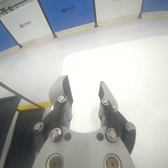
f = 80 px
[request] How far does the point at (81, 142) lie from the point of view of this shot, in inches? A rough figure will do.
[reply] Somewhere near 2 inches.
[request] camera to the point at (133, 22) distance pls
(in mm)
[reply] It's roughly 2157 millimetres from the lens.
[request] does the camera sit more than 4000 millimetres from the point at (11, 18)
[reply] No.
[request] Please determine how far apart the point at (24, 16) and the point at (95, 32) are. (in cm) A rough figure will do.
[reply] Around 220 centimetres.
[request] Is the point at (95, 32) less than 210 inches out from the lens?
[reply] Yes.
